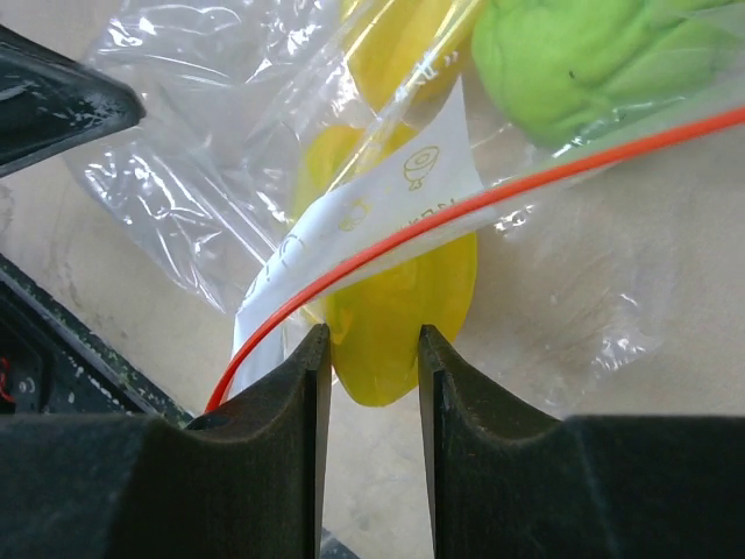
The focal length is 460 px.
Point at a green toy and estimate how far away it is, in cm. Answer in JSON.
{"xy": [640, 58], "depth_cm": 14.7}
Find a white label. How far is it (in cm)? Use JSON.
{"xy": [431, 174], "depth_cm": 12.8}
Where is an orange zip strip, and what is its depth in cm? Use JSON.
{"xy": [311, 290], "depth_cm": 13.3}
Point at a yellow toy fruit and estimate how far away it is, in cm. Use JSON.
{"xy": [376, 317], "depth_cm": 14.1}
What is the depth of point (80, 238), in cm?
35.6
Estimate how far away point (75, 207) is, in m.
0.35
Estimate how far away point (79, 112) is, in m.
0.17
